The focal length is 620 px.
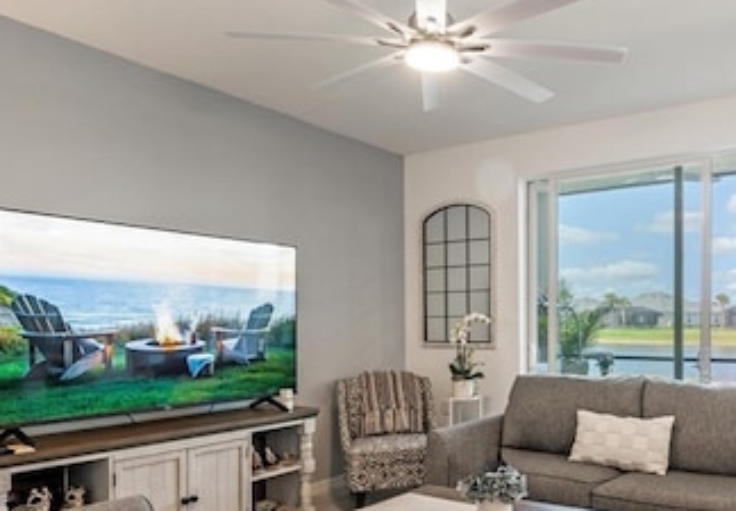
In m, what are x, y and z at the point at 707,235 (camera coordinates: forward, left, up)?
(3.92, -2.31, 0.15)

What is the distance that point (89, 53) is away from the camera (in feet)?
11.9

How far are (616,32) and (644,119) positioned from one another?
1.35m

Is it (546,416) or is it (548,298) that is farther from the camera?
(548,298)

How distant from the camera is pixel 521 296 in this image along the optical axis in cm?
471

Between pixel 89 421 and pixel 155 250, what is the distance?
919mm

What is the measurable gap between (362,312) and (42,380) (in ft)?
7.58

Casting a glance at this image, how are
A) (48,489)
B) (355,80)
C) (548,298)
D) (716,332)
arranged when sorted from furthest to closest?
(716,332) > (548,298) > (355,80) > (48,489)

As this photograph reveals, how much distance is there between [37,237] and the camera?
10.3 feet

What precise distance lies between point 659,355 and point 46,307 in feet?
12.6

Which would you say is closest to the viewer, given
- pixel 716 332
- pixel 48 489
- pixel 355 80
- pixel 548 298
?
pixel 48 489

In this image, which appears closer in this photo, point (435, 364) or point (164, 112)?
point (164, 112)

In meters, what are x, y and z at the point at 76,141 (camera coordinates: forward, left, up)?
(3.54, 1.39, 0.53)

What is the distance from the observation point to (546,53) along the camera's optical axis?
244cm

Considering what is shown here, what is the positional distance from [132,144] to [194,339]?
109 centimetres

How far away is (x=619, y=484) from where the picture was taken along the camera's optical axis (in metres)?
2.69

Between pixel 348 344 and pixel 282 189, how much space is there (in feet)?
4.00

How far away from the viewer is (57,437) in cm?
315

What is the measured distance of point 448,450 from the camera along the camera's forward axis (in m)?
3.21

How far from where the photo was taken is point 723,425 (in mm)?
2799

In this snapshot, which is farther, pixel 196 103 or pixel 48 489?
pixel 196 103

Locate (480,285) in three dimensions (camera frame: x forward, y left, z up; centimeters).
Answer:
(493, -93, -25)

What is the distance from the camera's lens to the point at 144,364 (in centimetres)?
345
